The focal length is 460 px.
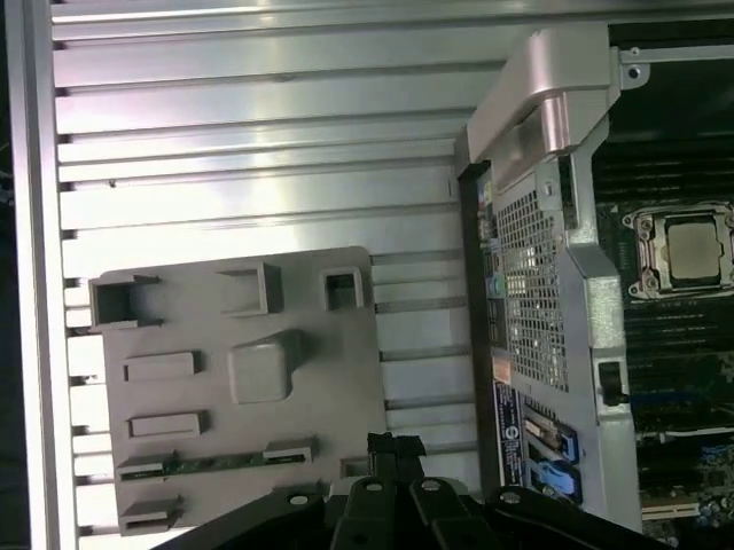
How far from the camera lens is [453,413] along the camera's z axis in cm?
37.2

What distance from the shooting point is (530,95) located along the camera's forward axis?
8.57 inches

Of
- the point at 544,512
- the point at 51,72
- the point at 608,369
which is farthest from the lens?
the point at 51,72

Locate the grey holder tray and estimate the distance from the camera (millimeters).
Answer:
[344, 354], 365 millimeters

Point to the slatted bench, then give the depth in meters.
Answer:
[229, 139], 0.375 meters

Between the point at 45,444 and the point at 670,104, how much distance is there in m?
0.524

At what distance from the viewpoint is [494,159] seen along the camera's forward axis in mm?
310

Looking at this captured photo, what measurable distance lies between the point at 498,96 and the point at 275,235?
199mm

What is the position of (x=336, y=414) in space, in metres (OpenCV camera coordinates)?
(-0.023, 0.106, 0.362)

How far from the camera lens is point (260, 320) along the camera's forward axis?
1.187 feet

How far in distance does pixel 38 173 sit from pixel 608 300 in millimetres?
427

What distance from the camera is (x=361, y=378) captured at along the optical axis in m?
0.365

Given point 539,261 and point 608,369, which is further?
point 539,261

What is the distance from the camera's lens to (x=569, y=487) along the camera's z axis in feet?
0.757

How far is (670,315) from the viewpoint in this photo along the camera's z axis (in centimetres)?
35.9

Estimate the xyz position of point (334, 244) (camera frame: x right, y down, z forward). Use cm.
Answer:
(-2.5, -3.0, 37.3)

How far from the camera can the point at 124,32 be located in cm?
37.5

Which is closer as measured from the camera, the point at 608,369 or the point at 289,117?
the point at 608,369

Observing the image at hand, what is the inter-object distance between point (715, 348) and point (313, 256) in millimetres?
330
